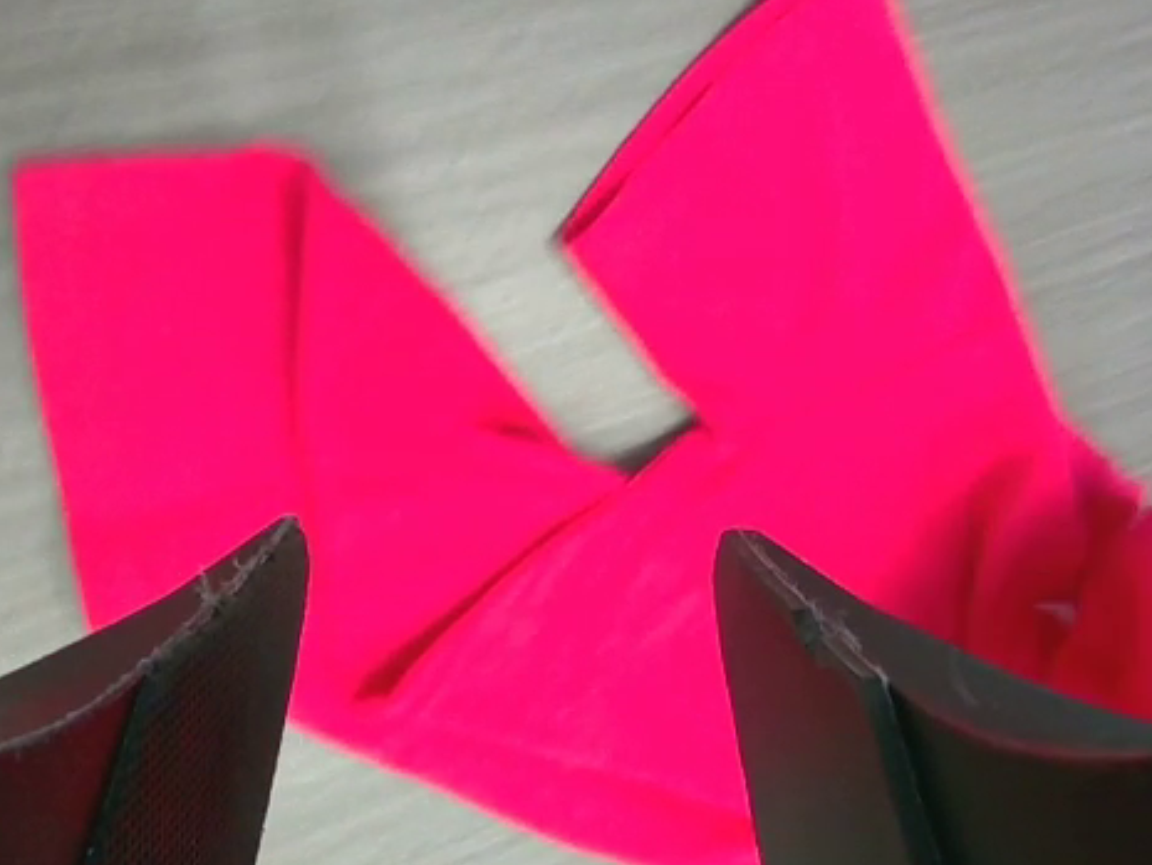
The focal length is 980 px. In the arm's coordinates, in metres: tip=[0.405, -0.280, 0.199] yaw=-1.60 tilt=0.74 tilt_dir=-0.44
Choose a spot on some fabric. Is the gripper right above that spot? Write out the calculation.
Fabric: pixel (248, 365)
Where the gripper would land: (333, 371)
Error right in the picture ≈ -0.026 m
Error up in the picture ≈ 0.003 m
Picture right, in the arm's axes = (cos(yaw), sin(yaw)) = (cos(-1.60), sin(-1.60)) = (-0.029, -1.000)
Picture up, in the arm's axes = (-sin(yaw), cos(yaw)) = (1.000, -0.029)
Move = error right · picture right + error up · picture up = -0.026 · (-0.029, -1.000) + 0.003 · (1.000, -0.029) = (0.004, 0.026) m
Goal = tip + move = (0.405, -0.280) + (0.004, 0.026) = (0.409, -0.254) m
Length of the move = √(0.004² + 0.026²) = 0.026 m
Lined up (within 0.02 m)? 0.026 ≥ 0.02, so no
